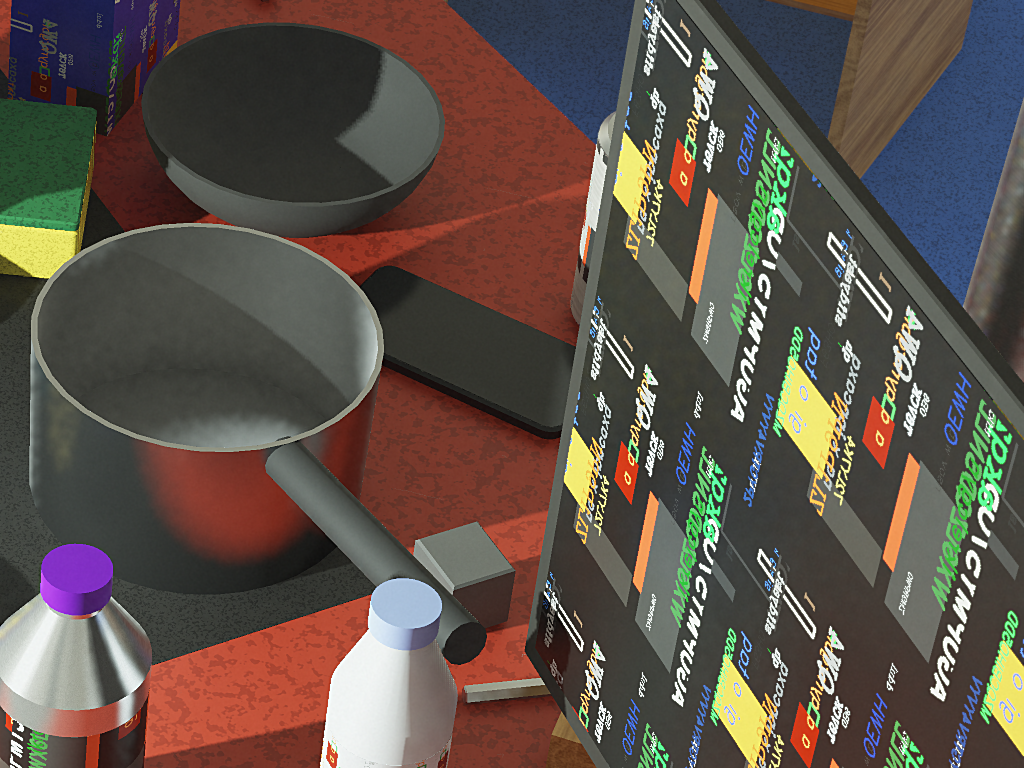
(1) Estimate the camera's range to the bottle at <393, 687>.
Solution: About 1.59 m.
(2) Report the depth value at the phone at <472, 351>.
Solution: About 1.96 m.
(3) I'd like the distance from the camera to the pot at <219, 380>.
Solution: About 1.93 m.
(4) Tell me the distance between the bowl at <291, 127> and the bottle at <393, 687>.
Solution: About 0.58 m.
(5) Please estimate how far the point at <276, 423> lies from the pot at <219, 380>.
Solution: About 0.04 m.
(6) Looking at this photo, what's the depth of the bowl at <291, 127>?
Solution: About 2.09 m.
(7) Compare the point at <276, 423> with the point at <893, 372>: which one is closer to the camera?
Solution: The point at <893, 372>.
